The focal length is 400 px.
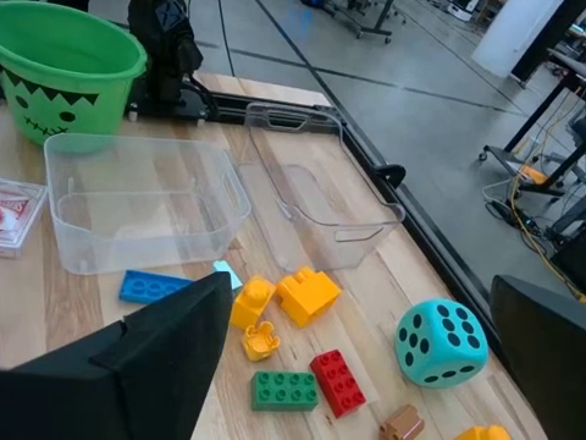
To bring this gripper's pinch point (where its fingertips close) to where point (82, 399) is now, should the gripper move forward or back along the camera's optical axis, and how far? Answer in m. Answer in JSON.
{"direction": "back", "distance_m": 0.054}

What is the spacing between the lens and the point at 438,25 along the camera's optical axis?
6.520 meters

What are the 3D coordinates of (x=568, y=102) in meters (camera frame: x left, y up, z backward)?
(-2.575, 1.103, -3.492)

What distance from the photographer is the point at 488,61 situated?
5669mm

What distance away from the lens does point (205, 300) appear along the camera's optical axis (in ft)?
0.295

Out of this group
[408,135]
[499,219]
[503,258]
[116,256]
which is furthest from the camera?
[408,135]

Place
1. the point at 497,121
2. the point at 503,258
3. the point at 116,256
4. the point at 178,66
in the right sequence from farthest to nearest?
the point at 497,121, the point at 503,258, the point at 178,66, the point at 116,256

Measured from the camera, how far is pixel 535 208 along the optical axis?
10.883 feet

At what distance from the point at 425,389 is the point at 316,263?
0.216 m

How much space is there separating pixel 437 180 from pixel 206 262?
289.2 centimetres

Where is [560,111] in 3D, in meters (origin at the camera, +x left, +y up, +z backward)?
(-2.559, 1.033, -3.573)

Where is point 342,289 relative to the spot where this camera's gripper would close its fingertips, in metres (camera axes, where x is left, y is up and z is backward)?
(-0.050, -0.077, -0.442)

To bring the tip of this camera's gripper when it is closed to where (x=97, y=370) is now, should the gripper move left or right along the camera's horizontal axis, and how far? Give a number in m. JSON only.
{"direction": "left", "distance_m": 0.048}

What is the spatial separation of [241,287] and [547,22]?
6.584m

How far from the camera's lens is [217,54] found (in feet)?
10.868

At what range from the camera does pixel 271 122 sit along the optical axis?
762 millimetres

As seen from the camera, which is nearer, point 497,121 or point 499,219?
point 499,219

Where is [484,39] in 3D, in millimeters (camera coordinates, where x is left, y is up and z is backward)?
(-2821, 2660, -5624)

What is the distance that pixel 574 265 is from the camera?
2698mm

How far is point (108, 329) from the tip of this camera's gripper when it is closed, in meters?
0.063

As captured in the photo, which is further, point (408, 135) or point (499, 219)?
point (408, 135)

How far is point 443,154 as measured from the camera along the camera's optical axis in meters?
3.472

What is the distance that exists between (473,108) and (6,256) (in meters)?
5.272

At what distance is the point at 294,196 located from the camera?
662 mm

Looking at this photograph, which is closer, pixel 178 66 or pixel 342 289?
pixel 342 289

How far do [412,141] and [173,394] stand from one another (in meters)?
3.613

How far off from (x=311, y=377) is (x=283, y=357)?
0.142ft
